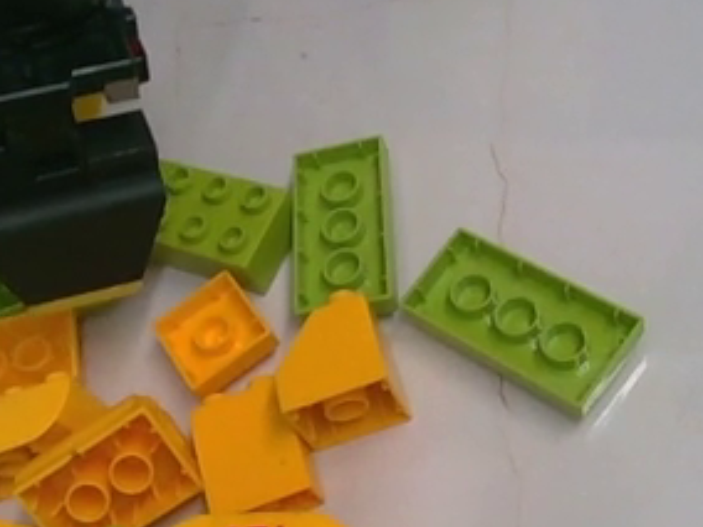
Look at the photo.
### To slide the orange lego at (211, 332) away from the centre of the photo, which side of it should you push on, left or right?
right

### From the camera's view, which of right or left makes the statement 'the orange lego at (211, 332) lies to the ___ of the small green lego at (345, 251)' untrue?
right

